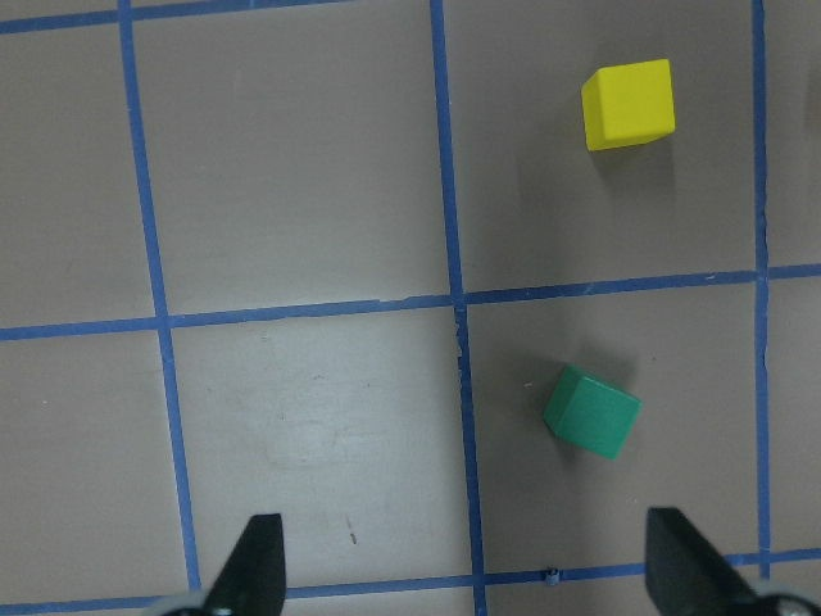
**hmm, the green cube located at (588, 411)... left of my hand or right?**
Right

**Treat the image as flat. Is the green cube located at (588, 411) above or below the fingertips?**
Above

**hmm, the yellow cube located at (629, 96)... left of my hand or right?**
Right

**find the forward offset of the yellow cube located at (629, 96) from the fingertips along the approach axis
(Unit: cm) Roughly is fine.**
About 28 centimeters

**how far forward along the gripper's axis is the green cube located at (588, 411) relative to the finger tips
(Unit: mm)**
About 274 millimeters

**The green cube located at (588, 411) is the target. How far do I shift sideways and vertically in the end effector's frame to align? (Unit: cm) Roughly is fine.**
Right: 11 centimeters and down: 5 centimeters

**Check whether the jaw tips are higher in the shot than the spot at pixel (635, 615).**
Yes

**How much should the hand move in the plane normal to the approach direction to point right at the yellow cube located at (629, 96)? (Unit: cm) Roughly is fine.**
Right: 14 centimeters and up: 18 centimeters

